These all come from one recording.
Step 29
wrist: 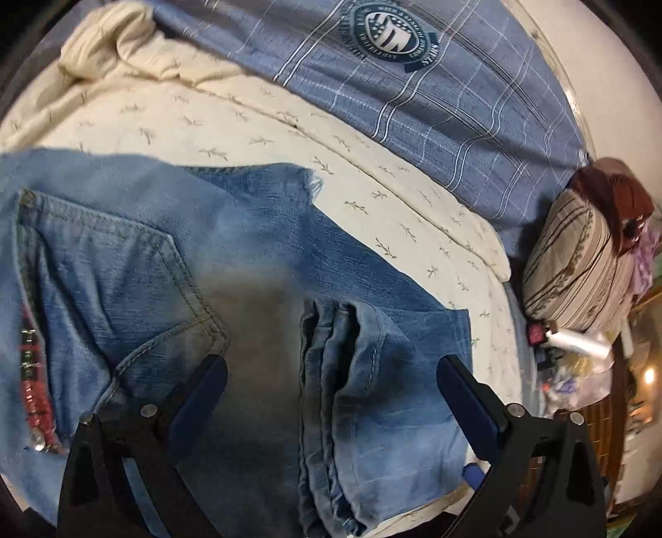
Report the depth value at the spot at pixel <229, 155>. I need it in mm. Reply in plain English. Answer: That's 179 millimetres.
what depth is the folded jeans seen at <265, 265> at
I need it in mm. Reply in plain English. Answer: 141 millimetres or so.
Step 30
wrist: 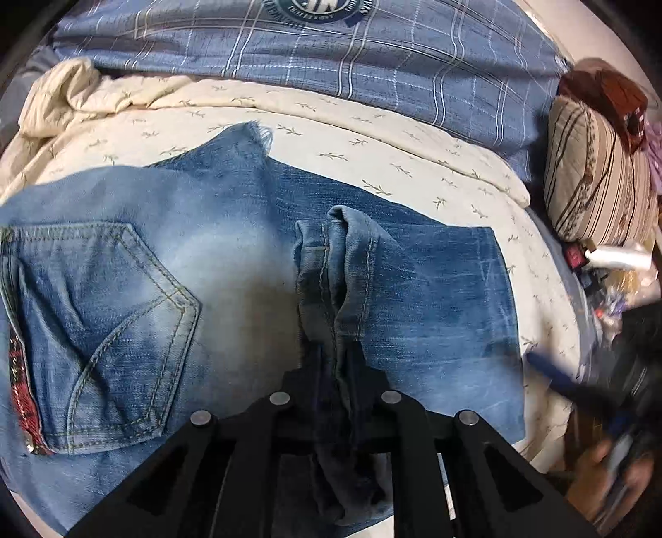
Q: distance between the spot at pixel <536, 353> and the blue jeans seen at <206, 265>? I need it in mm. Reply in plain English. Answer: Roughly 270 millimetres in a straight line.
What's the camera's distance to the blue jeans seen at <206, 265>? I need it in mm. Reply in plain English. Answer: I'd estimate 113 millimetres.
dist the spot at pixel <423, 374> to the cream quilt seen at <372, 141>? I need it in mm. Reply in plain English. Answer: It comes to 237 millimetres.
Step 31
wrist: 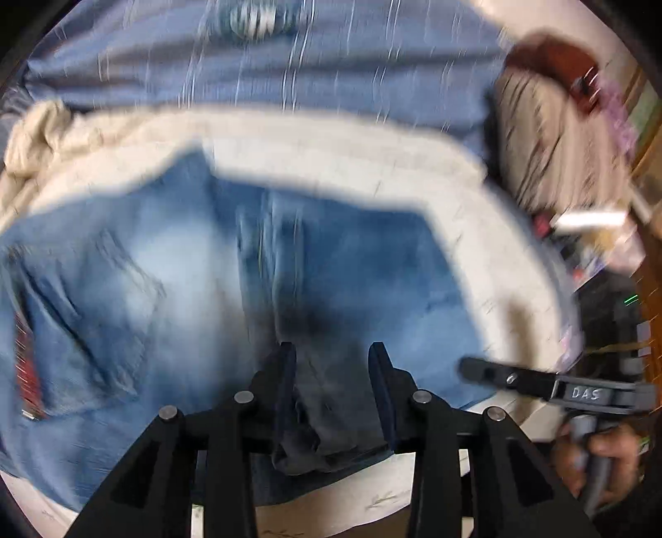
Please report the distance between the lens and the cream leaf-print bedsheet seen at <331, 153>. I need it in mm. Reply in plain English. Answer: 287 millimetres from the camera.
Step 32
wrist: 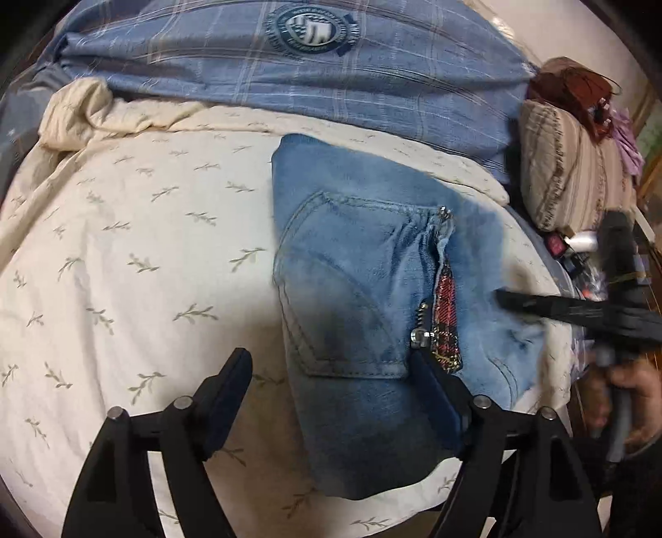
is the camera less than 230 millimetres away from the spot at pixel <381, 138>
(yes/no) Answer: no
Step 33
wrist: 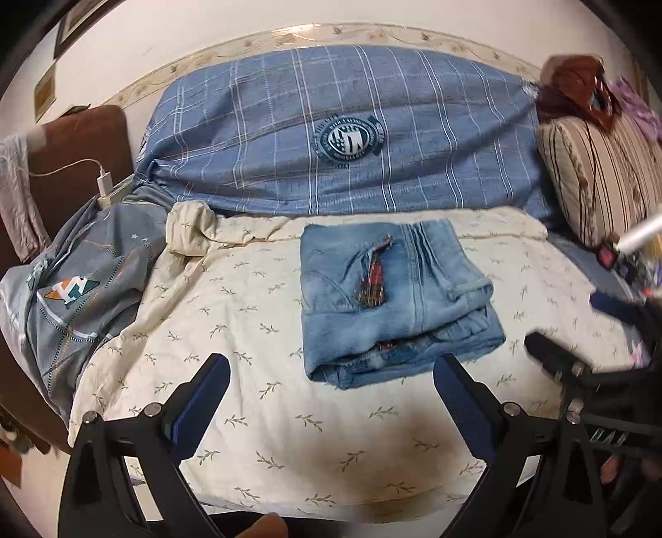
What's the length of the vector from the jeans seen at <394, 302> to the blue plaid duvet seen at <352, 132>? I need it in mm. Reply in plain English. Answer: Around 413 millimetres.
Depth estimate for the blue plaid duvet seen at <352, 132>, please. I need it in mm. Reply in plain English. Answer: That's 470 millimetres.
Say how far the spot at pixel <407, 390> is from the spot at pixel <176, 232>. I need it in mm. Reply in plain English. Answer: About 435 millimetres, straight-line.
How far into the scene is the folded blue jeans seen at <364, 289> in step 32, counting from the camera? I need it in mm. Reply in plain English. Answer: It's about 122 millimetres away.
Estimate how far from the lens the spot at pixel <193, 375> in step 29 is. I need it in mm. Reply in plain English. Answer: I'd estimate 85 millimetres.
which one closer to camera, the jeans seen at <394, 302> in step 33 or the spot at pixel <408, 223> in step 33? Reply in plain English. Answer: The jeans seen at <394, 302> in step 33 is the nearer one.
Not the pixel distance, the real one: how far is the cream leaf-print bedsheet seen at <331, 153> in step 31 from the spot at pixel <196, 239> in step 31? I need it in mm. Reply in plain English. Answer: ~208 millimetres
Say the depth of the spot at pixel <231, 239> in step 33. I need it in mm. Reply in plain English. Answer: The depth is 455 millimetres.
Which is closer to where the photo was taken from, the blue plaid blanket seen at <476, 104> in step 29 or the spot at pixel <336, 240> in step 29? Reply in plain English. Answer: The spot at pixel <336, 240> in step 29 is nearer.
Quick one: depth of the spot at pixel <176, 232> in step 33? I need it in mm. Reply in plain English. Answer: 389 millimetres or so.
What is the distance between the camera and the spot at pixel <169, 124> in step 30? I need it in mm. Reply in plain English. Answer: Its depth is about 176 millimetres.
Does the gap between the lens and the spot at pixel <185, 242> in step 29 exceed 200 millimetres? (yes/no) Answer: no
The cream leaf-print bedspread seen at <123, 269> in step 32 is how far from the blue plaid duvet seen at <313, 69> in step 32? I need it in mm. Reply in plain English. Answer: It comes to 380 millimetres.
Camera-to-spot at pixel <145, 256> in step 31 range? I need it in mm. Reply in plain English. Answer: Roughly 135 millimetres from the viewpoint.
